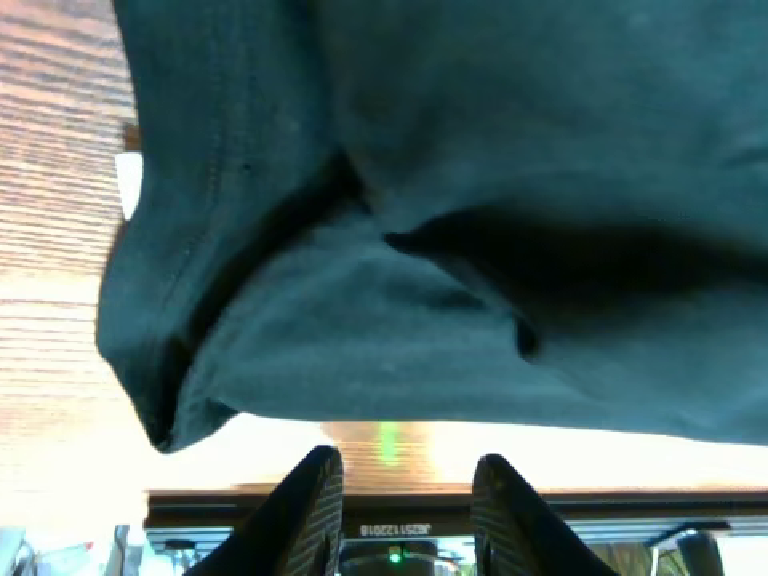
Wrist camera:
Prompt: How much should the claw move across and up or down to aim at the black fabric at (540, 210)?
Response: Needs 3.9 cm right and 2.6 cm up to point at the black fabric.

Prompt: Please report the distance between the lens and the black fabric.
Response: Roughly 15.3 cm from the viewpoint.

